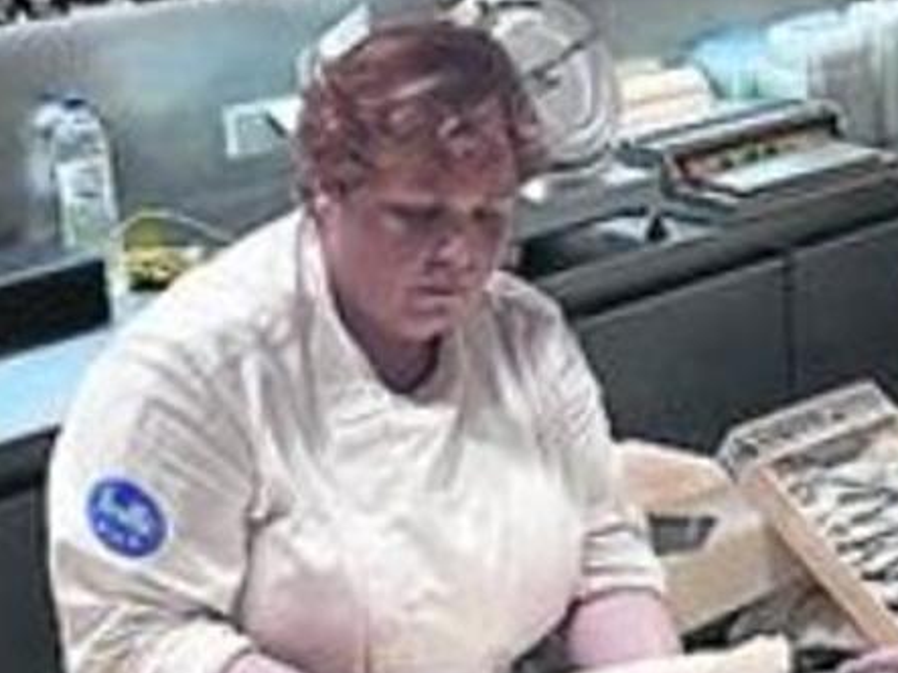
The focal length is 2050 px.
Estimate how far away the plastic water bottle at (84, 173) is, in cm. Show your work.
Endpoints: (70, 98), (95, 255)
Real span: about 26.0 cm
Apparent span = sqrt((95 - 70)^2 + (255 - 98)^2) = 159 px
Distance = focal length * real span / apparent span = 2050 * 26.0 / 159 = 335.2 cm
